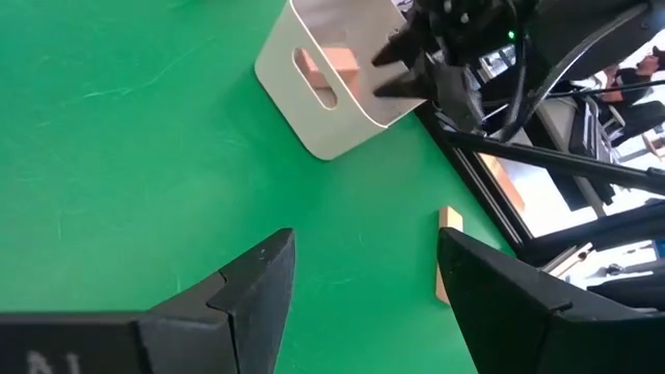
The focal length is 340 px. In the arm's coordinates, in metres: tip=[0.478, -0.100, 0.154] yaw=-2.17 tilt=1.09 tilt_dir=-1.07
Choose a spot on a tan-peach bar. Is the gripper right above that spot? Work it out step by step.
Tan-peach bar: at (450, 218)
Spot straight below the gripper: (190, 319)
Error right in the picture ≈ 0.280 m
Error up in the picture ≈ 0.151 m
Picture right, in the arm's axes = (cos(yaw), sin(yaw)) = (cos(-2.17), sin(-2.17)) = (-0.564, -0.826)
Picture up, in the arm's axes = (-sin(yaw), cos(yaw)) = (0.826, -0.564)
Move = error right × picture right + error up × picture up = 0.280 × (-0.564, -0.826) + 0.151 × (0.826, -0.564) = (-0.033, -0.316) m
New position = tip + move = (0.478, -0.100) + (-0.033, -0.316) = (0.445, -0.416) m
Distance to move = √((-0.033)² + (-0.316)²) = 0.318 m
Lined up (within 0.02 m)? 0.318 ≥ 0.02, so no
